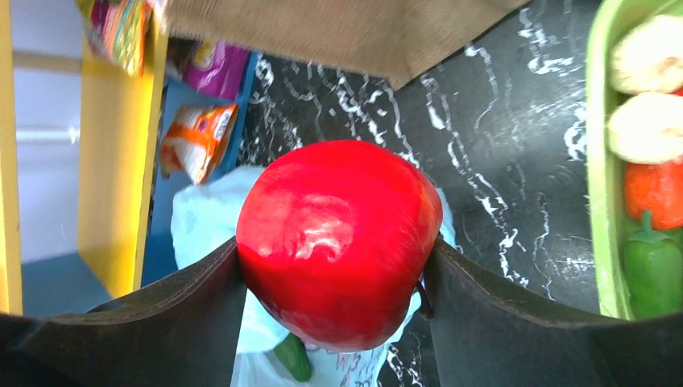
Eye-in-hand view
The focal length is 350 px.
**For a person standing opposite the camera and facing it, which side of the red plastic apple is the orange packet @ (197, 141) on from their point of view, left or right?**
right

**In a depth map from this camera where larger values mean farther, would the orange packet @ (197, 141) have a smaller value than the red plastic apple?**
no

**If air were blown at the orange packet @ (197, 141) from the photo's middle outward, which way would the orange packet @ (197, 141) be pushed, right or left?**
left

**In a top-to-bottom list of what's in the photo, would the orange packet @ (197, 141) be placed after the red plastic apple?**
no

**Taking image rows numbered from the top, is the row of the orange packet @ (197, 141) minus the row of the red plastic apple negative or positive?**
negative

